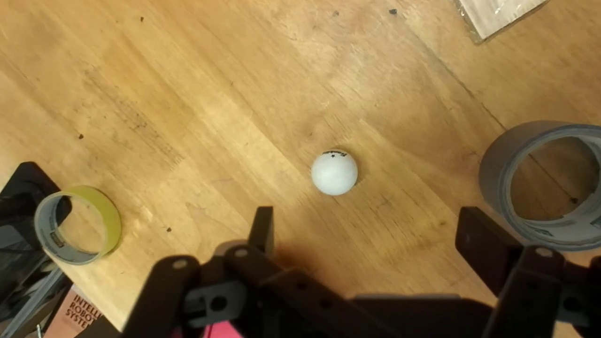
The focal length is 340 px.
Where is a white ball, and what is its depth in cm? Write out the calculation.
Location: (335, 165)
Endpoints: (318, 188), (350, 156)
Size in the image = sqrt((350 - 318)^2 + (188 - 156)^2) = 45 px
Real size: about 3.8 cm
Distance = focal length * real size / size in the image = 340 * 3.8 / 45 = 28.7 cm
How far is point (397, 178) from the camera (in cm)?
30.6
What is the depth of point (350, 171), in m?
0.28
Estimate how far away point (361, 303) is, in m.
0.10
